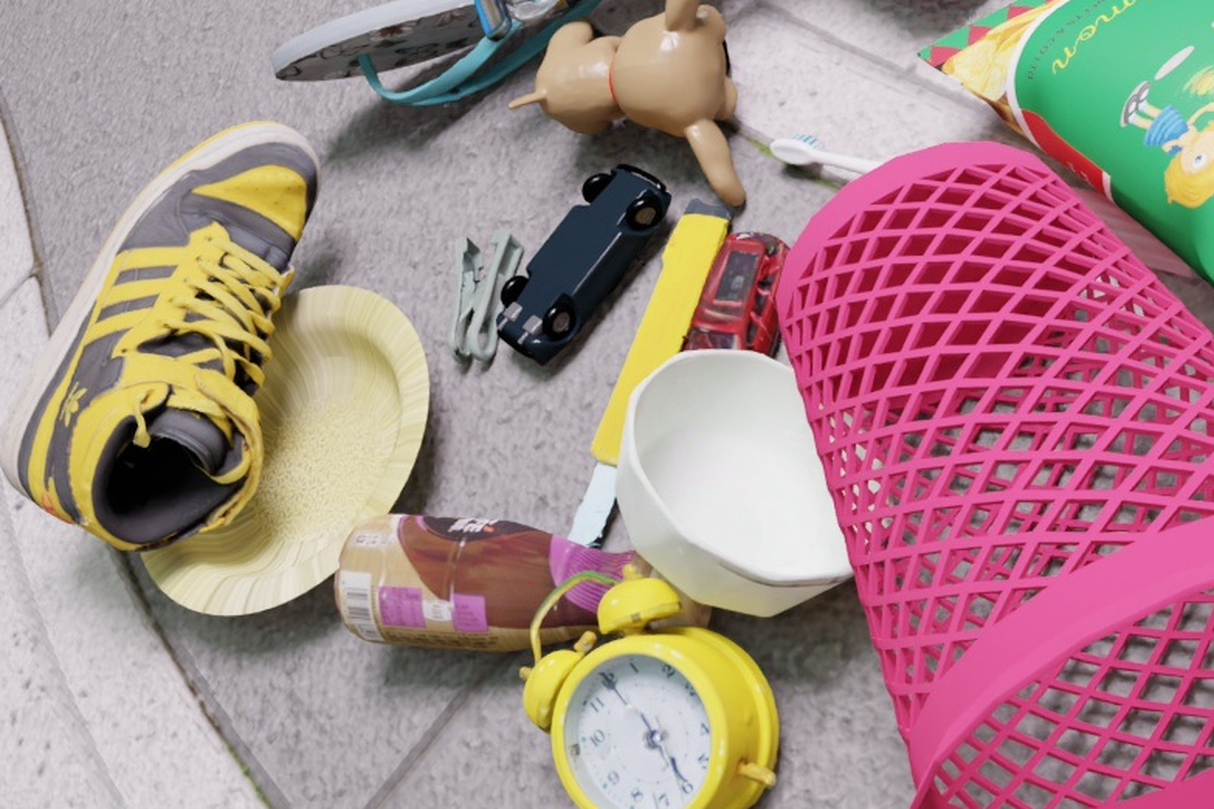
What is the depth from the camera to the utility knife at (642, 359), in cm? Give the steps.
Opposite edges: (710, 203), (574, 542)
True size across the line of sight ≈ 17.6 cm
Size in the image = √((710 − 574)² + (542 − 203)²) = 365 px
Focal length ≈ 1420 px
Distance = focal length × true size / size in the image = 1420 × 17.6 / 365 = 68.5 cm
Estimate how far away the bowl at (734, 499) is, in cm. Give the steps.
Opposite edges: (738, 350), (738, 613)
True size across the line of sight ≈ 10.9 cm
Size in the image = 613 − 350 = 263 px
Distance = focal length × true size / size in the image = 1420 × 10.9 / 263 = 58.9 cm
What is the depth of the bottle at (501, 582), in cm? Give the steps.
Opposite edges: (340, 558), (621, 577)
True size across the line of sight ≈ 12.5 cm
Size in the image = √((621 − 340)² + (577 − 558)²) = 282 px
Distance = focal length × true size / size in the image = 1420 × 12.5 / 282 = 62.9 cm
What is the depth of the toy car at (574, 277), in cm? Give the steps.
Opposite edges: (650, 172), (512, 348)
True size across the line of sight ≈ 11.3 cm
Size in the image = √((650 − 512)² + (348 − 172)²) = 224 px
Distance = focal length × true size / size in the image = 1420 × 11.3 / 224 = 71.6 cm
